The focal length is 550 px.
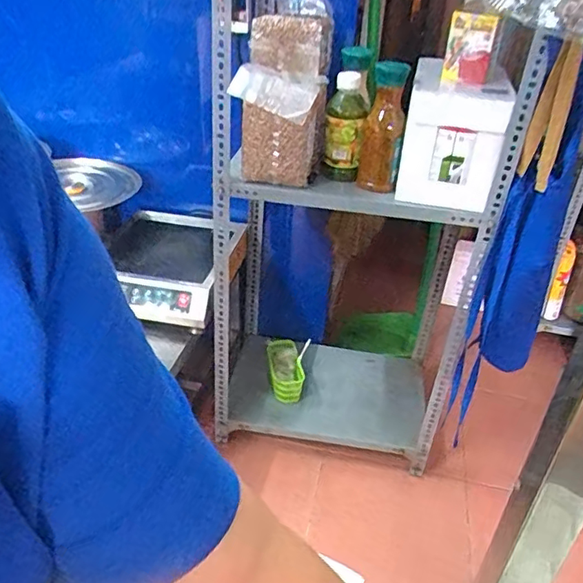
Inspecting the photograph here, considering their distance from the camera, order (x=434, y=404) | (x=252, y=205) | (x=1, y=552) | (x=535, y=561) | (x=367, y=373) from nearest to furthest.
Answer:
(x=1, y=552) < (x=535, y=561) < (x=434, y=404) < (x=252, y=205) < (x=367, y=373)

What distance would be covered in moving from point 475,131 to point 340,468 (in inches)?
39.45

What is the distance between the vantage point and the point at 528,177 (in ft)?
3.513

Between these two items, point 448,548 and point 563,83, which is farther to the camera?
point 448,548

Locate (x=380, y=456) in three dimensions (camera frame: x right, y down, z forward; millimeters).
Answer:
(258, 477, 1581)

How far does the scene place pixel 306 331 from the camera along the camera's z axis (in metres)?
2.205

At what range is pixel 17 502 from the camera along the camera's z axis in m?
0.180

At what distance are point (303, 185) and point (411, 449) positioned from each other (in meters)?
0.789

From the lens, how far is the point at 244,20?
4.155ft

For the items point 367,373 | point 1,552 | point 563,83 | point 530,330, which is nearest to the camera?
point 1,552

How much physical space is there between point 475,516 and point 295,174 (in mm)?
1135

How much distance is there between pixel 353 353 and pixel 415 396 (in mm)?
238

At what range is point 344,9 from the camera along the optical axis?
1168 mm

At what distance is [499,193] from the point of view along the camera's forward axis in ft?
3.495

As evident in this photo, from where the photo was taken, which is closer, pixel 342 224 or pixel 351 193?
pixel 351 193

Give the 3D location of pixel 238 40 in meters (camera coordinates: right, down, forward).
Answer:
(-0.115, -0.550, 1.198)

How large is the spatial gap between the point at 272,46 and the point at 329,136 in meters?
0.212

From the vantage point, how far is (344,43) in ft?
3.976

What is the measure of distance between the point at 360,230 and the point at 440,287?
0.491 metres

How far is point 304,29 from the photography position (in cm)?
106.5

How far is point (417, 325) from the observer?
2.055m

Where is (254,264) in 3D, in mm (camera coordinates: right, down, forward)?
(-116, -83, 1719)

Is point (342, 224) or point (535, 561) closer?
point (535, 561)
